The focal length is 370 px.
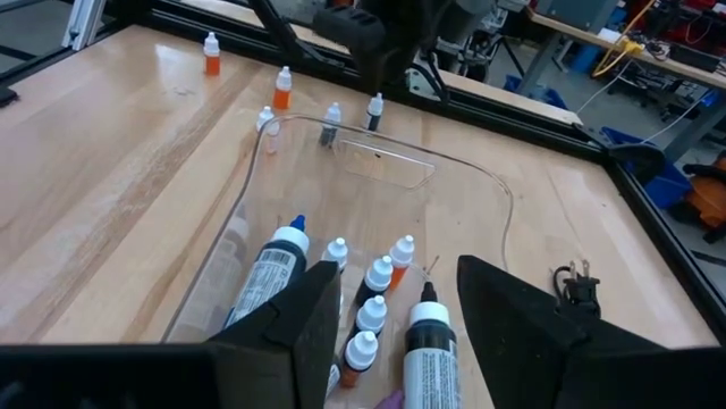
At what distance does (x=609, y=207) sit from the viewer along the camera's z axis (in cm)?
47.6

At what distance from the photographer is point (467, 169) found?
0.45 m

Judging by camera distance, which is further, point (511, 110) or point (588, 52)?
point (588, 52)

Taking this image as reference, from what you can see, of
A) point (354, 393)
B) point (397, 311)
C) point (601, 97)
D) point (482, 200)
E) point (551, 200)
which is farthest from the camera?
point (601, 97)

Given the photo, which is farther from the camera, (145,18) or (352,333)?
(145,18)

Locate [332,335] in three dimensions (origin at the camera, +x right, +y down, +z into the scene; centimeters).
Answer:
(-0.8, 3.2, 9.1)

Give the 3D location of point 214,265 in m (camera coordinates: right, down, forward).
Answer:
(-0.107, 0.041, 0.262)

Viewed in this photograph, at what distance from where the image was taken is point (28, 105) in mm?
326

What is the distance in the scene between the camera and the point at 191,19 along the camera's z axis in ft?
1.67

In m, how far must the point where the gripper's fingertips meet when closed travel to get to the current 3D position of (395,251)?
0.16

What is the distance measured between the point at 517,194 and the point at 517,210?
1.24 inches

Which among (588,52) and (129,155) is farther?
(588,52)

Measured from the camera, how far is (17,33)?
182.1 centimetres

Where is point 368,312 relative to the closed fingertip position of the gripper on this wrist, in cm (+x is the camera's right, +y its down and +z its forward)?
(-0.8, 4.6, 11.8)

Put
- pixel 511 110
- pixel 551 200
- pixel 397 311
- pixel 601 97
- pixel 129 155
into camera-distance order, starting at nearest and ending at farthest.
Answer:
pixel 397 311 < pixel 129 155 < pixel 551 200 < pixel 511 110 < pixel 601 97

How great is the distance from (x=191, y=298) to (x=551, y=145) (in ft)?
1.72

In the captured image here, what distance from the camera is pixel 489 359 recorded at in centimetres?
8.5

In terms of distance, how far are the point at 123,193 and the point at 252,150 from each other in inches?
4.75

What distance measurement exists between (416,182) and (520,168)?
0.569 feet

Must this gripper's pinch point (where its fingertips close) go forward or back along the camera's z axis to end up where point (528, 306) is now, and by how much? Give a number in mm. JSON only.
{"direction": "back", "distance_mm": 37}

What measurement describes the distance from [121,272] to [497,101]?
1.790 ft

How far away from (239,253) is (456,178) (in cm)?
26.1

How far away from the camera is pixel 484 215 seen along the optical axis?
0.39 m

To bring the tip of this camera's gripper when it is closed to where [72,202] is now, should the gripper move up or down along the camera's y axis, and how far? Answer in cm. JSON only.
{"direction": "up", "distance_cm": 2.3}

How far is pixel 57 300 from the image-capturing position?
0.22m

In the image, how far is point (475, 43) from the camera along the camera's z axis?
196.2 centimetres

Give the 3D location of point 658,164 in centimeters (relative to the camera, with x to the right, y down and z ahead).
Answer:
(44.5, -6.7, 55.0)
